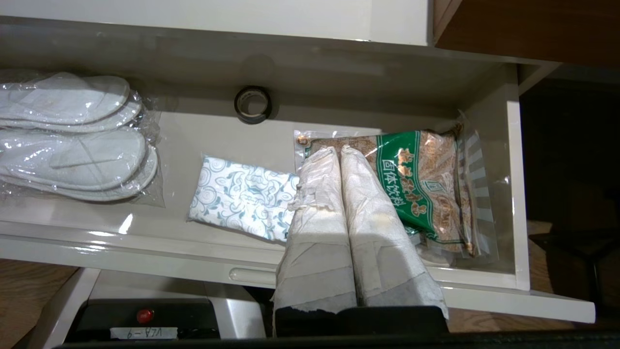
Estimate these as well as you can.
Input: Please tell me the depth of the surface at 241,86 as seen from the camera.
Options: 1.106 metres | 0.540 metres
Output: 0.540 metres
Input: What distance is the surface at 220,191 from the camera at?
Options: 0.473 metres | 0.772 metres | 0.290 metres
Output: 0.473 metres
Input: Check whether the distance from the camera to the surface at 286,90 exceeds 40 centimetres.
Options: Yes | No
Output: Yes
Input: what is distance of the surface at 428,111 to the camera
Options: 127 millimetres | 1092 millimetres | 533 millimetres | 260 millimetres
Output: 533 millimetres
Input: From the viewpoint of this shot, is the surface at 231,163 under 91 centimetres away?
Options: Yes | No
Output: Yes
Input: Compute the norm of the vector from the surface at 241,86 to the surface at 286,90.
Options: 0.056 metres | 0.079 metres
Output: 0.079 metres
